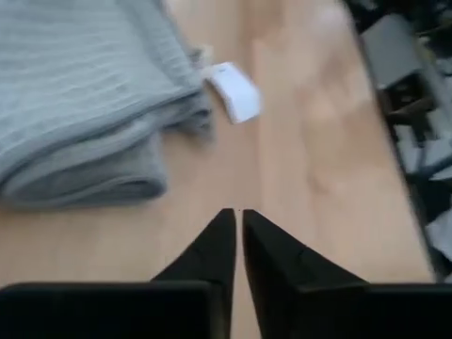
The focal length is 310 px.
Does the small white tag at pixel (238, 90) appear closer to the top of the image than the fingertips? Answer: Yes.
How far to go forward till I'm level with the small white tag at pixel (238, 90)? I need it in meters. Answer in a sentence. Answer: The approach depth from the fingertips to the small white tag at pixel (238, 90) is about 0.134m.
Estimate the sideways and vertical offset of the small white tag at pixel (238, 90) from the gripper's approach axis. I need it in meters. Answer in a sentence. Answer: In the end effector's frame, pointing the fingers straight at the small white tag at pixel (238, 90) calls for a shift of 0.009m right and 0.035m up.
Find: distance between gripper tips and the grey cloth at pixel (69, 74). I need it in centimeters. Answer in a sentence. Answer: The distance from the fingertips to the grey cloth at pixel (69, 74) is 9.6cm.
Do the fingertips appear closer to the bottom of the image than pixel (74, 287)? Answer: No.
